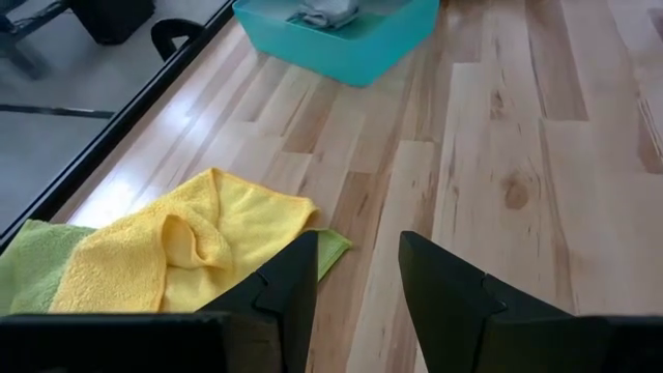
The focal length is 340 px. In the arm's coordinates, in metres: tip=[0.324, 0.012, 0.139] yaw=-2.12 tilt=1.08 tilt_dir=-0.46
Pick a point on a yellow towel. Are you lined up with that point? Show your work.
Yellow towel: at (157, 263)
Going straight down, the gripper lands at: (390, 366)
Offset right in the picture ~ -0.179 m
Offset up in the picture ~ 0.077 m
Picture right, in the arm's axes = (cos(yaw), sin(yaw)) = (cos(-2.12), sin(-2.12)) = (-0.522, -0.853)
Picture up, in the arm's axes = (-sin(yaw), cos(yaw)) = (0.853, -0.522)
Move = offset right * picture right + offset up * picture up = -0.179 * (-0.522, -0.853) + 0.077 * (0.853, -0.522) = (0.159, 0.112) m
Goal = tip + move = (0.324, 0.012) + (0.159, 0.112) = (0.483, 0.124) m
Length of the move = sqrt(0.159**2 + 0.112**2) = 0.194 m
Lined up (within 0.02 m)? 0.194 >= 0.02, so no
